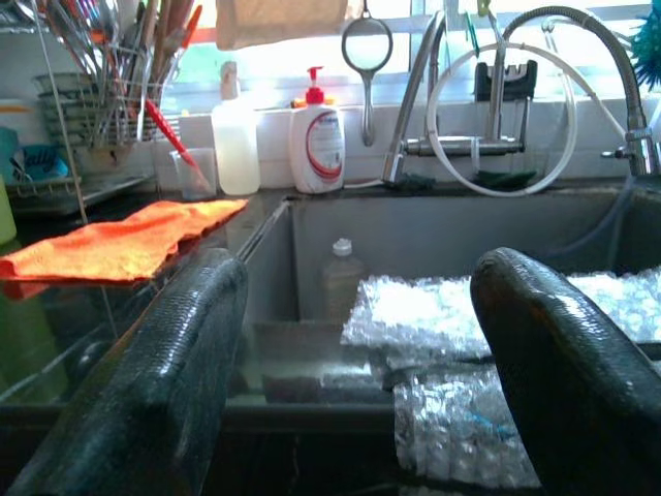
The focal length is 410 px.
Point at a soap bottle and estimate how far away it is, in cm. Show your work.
Position in the image: (317, 128)
Opposite edges: (290, 130), (343, 130)
Size in pixels = 343 - 290 = 53 px
Physical size: about 8.2 cm
Distance from the camera = focal length * physical size / size in pixels = 410 * 8.2 / 53 = 63.4 cm
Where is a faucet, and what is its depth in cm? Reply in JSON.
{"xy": [641, 150], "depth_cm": 45.9}
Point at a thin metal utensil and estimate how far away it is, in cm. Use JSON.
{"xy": [366, 36], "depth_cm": 63.8}
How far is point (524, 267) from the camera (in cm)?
8.5
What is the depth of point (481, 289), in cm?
9.9
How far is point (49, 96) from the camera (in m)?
0.579
